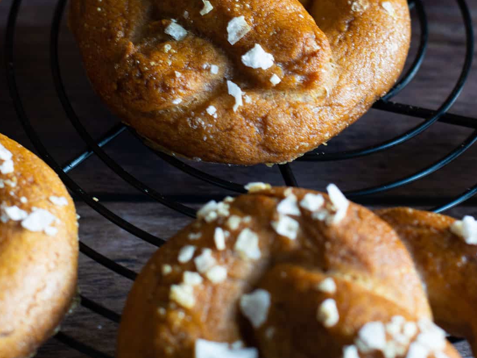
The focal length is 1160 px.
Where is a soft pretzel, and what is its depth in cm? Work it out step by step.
Position in the image: (235, 31)
Edges: (73, 1), (404, 59)
Apparent span = √((404 − 73)² + (59 − 1)²) = 336 px
Real span ≈ 9.3 cm
Distance = focal length × real span ÷ apparent span = 1160 × 9.3 ÷ 336 = 32.1 cm
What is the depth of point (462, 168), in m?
0.350
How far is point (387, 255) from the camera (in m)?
0.278
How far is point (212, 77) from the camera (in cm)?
31.5
